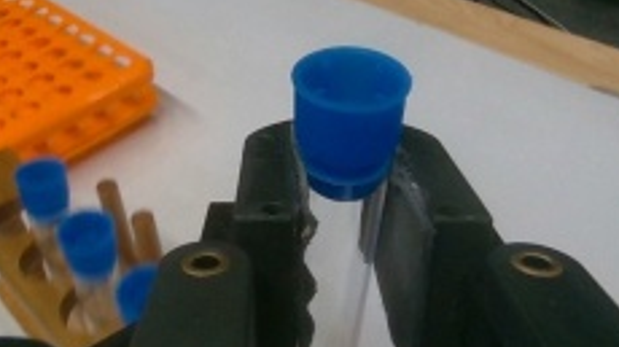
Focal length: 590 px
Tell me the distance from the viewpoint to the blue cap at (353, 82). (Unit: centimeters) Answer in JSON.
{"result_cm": 7.2}

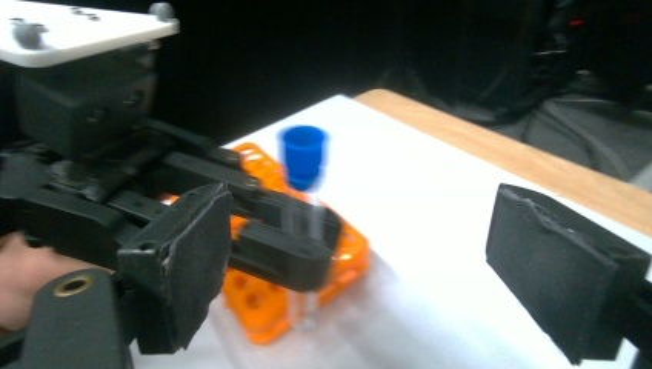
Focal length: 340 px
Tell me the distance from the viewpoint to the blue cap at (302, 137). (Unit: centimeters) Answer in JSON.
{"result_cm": 11.7}

